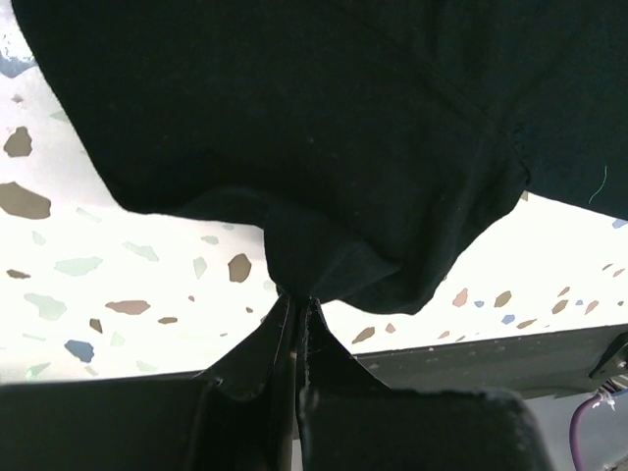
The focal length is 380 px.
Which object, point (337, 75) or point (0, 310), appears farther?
point (0, 310)

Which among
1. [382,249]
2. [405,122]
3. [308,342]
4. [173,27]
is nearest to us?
[308,342]

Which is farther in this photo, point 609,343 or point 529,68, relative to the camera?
point 609,343

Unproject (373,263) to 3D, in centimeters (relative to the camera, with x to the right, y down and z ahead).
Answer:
(2.9, 1.3, 20.7)

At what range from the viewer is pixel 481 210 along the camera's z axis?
0.21 m

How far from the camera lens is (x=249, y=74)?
0.467 ft

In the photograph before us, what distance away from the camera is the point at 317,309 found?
122mm

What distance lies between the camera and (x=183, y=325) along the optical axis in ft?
0.72

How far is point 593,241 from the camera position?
0.27 metres

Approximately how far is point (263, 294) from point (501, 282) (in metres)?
0.17

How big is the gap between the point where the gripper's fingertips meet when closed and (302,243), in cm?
3.7

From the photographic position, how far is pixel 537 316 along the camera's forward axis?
1.043 ft

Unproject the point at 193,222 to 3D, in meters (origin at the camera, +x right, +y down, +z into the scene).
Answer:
(-0.059, -0.008, 0.178)

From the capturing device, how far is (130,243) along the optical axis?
177 mm

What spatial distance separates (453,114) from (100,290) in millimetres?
190

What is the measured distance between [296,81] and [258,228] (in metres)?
0.07

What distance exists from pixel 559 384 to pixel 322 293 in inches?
14.49

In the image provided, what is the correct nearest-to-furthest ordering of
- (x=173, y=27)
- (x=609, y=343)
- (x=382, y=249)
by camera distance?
(x=173, y=27) → (x=382, y=249) → (x=609, y=343)

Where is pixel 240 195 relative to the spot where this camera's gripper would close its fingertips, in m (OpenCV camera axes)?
(-0.027, -0.043, 0.019)

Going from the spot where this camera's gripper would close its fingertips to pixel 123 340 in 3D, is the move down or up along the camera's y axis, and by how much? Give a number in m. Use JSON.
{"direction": "down", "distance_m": 0.034}

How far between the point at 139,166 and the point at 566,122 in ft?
0.67

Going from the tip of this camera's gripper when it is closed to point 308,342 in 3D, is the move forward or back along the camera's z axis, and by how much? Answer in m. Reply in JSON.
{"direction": "back", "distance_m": 0.055}

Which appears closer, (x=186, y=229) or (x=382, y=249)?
(x=186, y=229)

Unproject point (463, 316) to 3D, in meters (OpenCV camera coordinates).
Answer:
(0.109, 0.059, 0.289)

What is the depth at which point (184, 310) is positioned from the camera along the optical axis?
21.3 centimetres

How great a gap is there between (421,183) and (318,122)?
0.206 ft

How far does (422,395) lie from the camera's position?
3.3 centimetres
